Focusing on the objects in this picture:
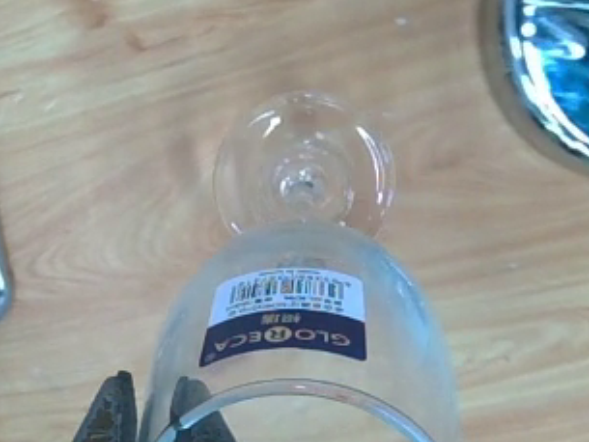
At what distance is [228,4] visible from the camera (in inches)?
14.83

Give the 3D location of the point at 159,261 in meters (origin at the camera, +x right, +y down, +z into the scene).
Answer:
(-0.064, 0.019, 0.390)

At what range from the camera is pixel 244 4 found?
0.377 meters

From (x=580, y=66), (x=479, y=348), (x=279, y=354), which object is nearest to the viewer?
(x=279, y=354)

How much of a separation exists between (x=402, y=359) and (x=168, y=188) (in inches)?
10.51

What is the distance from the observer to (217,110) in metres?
0.382

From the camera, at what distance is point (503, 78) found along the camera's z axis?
0.378 metres

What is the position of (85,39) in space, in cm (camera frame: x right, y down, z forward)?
(-9.4, -8.2, 37.5)

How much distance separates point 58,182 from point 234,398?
28.8 centimetres

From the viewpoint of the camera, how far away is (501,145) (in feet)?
1.289

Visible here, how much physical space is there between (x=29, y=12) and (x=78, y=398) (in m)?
0.184

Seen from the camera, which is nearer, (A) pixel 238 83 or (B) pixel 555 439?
(A) pixel 238 83

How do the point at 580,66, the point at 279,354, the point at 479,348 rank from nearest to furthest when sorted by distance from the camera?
the point at 279,354
the point at 580,66
the point at 479,348

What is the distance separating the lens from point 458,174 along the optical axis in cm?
39.3

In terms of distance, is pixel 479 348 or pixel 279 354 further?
pixel 479 348

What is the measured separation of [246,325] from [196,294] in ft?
0.063

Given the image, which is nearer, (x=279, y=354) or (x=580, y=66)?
(x=279, y=354)

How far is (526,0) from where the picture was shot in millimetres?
366

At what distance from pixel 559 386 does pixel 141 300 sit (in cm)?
20.1

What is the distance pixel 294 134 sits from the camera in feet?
1.267

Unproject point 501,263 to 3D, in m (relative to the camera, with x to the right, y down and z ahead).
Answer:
(0.093, 0.020, 0.400)

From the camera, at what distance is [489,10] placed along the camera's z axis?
0.375 meters

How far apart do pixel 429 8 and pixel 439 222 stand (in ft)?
0.307
